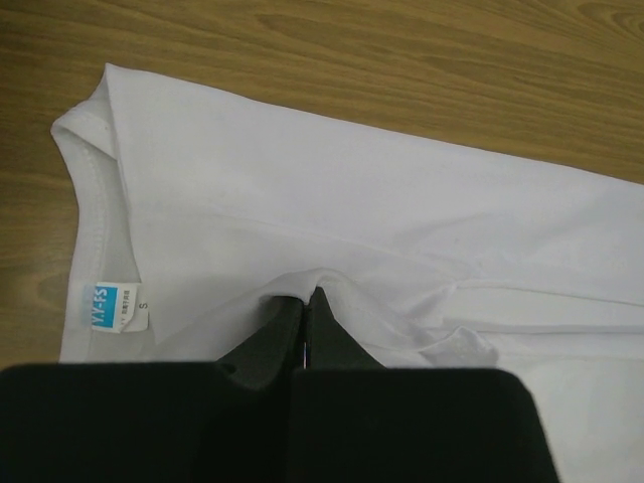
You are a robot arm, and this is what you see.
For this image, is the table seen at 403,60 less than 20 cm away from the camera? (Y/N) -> N
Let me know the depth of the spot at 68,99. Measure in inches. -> 8.1 in
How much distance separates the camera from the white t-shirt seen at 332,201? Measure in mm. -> 239 mm
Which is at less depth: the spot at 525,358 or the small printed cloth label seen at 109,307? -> the small printed cloth label seen at 109,307
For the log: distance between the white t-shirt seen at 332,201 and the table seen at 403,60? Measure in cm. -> 11.2 cm
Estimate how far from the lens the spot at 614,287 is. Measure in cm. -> 29.1 cm
